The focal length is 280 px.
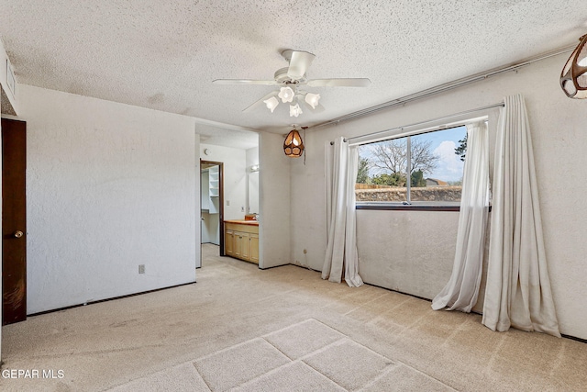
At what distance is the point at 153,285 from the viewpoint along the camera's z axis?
3844mm

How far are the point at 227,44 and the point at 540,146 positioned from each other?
2.94 meters

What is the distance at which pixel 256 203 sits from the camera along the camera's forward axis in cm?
702

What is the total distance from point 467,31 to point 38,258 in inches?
185

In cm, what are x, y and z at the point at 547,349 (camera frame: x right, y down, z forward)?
(206, 124, 227)

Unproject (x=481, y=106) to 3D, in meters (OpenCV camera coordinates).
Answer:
(1.98, -0.95, 2.95)

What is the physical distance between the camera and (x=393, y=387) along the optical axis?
1.84 meters

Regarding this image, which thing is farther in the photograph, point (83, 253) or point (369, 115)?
point (369, 115)

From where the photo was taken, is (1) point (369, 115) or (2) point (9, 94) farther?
(1) point (369, 115)

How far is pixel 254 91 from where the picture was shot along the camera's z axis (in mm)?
3236

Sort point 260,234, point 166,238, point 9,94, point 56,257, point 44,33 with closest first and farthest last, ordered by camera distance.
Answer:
point 44,33 < point 9,94 < point 56,257 < point 166,238 < point 260,234

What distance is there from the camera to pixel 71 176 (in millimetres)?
3277

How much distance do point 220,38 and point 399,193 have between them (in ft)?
9.49

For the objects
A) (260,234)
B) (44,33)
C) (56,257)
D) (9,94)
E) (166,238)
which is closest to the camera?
(44,33)

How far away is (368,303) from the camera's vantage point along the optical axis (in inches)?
132

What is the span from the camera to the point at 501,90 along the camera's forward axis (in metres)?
2.81

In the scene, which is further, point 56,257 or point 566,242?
point 56,257

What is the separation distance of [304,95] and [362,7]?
2.81ft

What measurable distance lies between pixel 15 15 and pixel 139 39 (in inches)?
29.6

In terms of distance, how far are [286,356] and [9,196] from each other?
10.4 ft

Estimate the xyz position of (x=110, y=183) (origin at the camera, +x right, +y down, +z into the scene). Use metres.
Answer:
(-2.32, -0.16, 3.53)

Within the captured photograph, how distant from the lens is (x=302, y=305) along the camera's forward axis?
129 inches

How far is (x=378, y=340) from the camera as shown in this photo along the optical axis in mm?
2459
